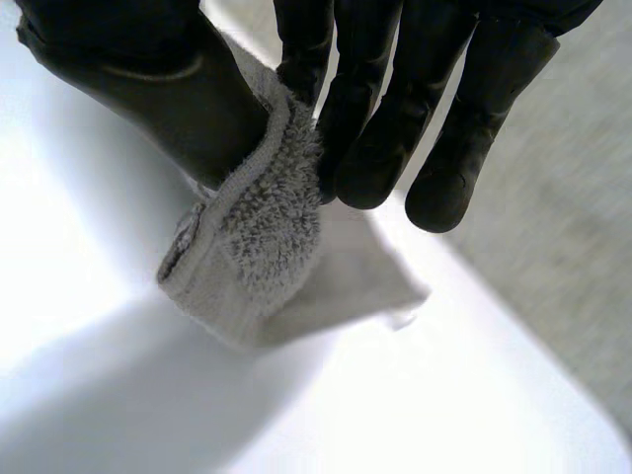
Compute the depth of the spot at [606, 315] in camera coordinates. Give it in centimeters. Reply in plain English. The spot at [606, 315] is at a depth of 53.2 centimetres.
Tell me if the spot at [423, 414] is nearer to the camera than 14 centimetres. no
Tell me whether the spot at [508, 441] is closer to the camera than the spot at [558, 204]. yes
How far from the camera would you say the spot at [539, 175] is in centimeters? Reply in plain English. The distance between the lens and the spot at [539, 175] is 54.3 centimetres.
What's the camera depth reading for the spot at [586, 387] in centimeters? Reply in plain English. The estimated depth of the spot at [586, 387] from the camera is 56.0 centimetres.
